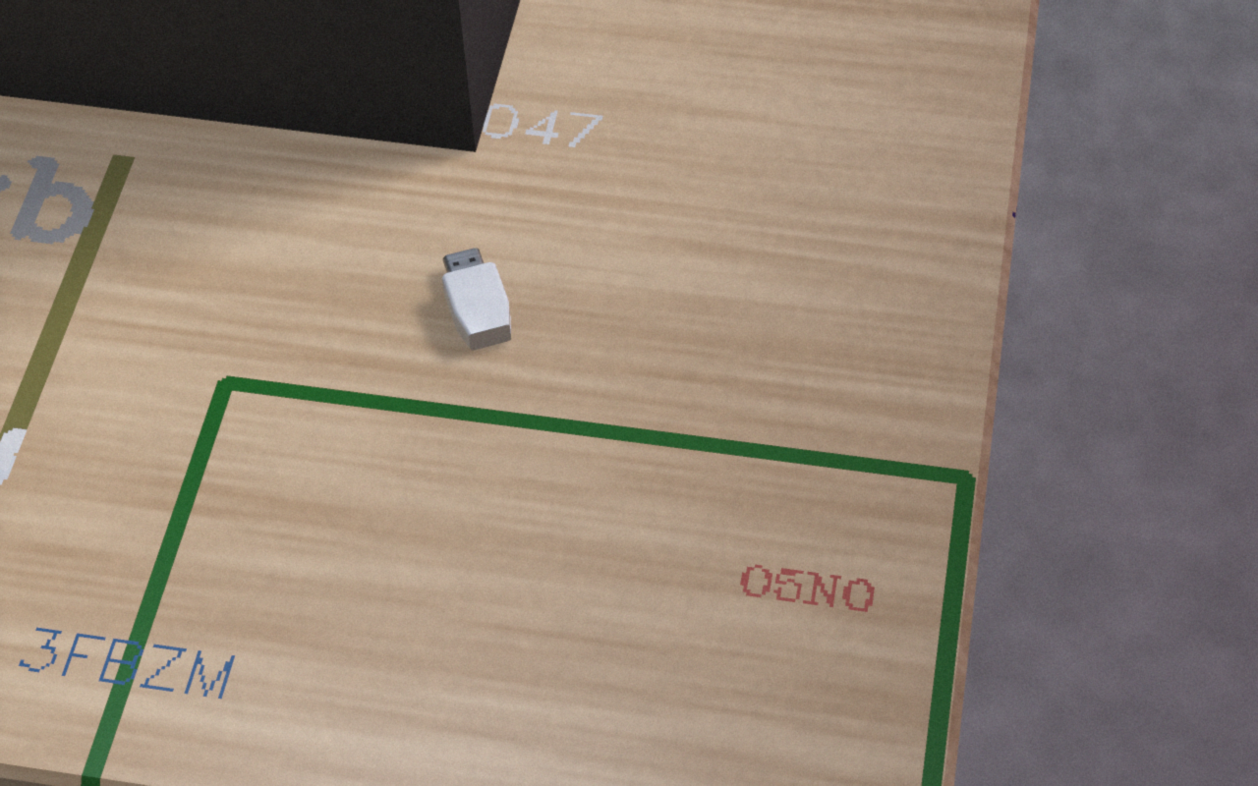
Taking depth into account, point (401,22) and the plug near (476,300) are 6.2 cm apart.
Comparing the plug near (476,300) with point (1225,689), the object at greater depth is point (1225,689).
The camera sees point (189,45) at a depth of 54.1 cm.
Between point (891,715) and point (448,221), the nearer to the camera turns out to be point (891,715).
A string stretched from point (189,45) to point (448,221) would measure 6.9 cm.
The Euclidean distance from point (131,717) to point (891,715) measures 14.5 cm.
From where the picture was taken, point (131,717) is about 46.7 cm away.
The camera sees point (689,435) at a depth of 50.4 cm.
